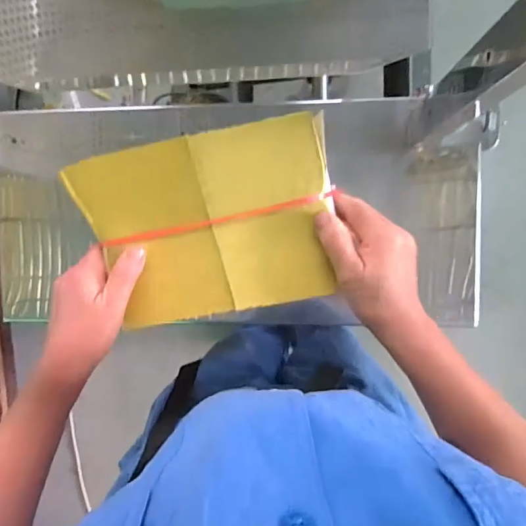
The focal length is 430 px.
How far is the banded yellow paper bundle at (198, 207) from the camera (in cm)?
39.2
